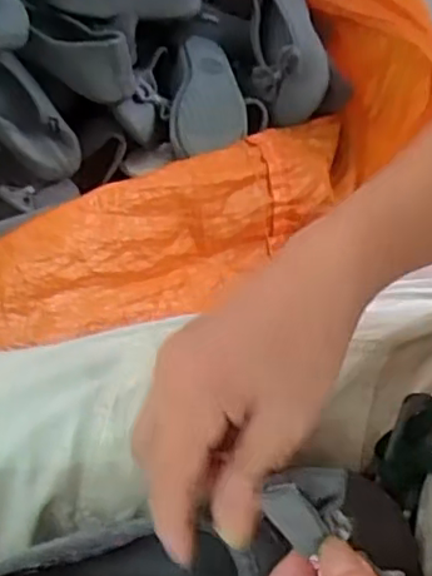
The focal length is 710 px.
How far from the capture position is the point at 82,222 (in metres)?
0.712

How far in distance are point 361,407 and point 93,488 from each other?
151 mm

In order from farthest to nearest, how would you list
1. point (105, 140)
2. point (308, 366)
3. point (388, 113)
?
point (388, 113) > point (105, 140) > point (308, 366)

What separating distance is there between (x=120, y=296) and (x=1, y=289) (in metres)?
0.130

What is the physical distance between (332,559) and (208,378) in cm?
8.8

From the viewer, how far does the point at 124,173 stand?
0.914 metres

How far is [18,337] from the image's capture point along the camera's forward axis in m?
0.648

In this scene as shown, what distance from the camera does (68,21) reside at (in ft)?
2.960

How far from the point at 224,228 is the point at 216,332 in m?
0.507

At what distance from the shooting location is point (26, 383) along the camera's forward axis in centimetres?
38.0

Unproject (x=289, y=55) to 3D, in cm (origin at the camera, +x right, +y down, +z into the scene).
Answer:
(9.2, -29.4, 91.1)

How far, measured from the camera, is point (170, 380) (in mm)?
321

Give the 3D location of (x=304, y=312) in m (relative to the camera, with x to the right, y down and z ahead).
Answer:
(0.038, 0.011, 0.315)

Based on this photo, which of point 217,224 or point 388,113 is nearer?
point 217,224

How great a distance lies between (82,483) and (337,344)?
0.492 ft

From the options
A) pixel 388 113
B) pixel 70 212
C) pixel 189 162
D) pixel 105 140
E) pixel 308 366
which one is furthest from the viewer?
pixel 388 113

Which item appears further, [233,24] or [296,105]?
[233,24]

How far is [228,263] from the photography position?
82.5 centimetres

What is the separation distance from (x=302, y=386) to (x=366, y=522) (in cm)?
8.8

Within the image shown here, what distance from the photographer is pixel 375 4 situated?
3.157ft

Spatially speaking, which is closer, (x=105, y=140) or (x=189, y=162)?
(x=189, y=162)

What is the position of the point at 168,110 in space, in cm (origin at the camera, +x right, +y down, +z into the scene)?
(-6.3, -23.0, 91.8)

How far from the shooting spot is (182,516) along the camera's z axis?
298 mm
